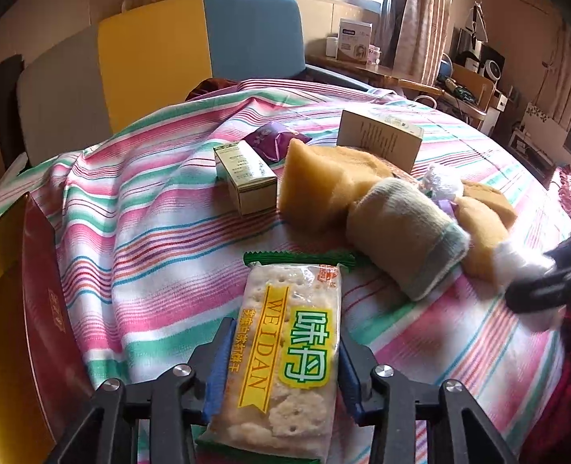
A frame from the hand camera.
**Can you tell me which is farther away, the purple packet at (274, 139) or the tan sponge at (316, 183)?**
The purple packet is the more distant one.

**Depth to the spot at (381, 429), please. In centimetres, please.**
Looks like 5.0 cm.

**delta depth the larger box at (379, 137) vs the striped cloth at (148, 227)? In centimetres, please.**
Roughly 8.9 cm farther from the camera.

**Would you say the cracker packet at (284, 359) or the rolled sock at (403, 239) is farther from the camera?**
Farther: the rolled sock

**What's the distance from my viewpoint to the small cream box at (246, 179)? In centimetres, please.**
The camera is 16.6 cm from the small cream box at (246, 179).

